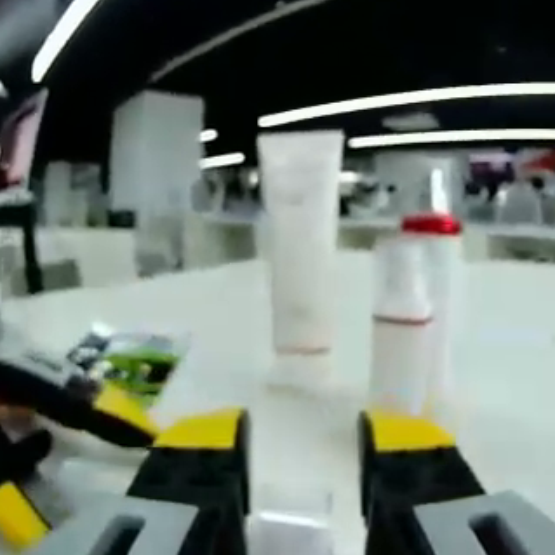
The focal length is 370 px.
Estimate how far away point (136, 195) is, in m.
4.114
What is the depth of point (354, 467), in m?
0.176
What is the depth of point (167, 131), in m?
4.236
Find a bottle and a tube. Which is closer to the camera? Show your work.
Bottle: pixel (404, 308), depth ≈ 16.6 cm
Tube: pixel (300, 164), depth ≈ 24.9 cm
Compare the depths: 16.6 < 24.9
Closer to the camera: bottle
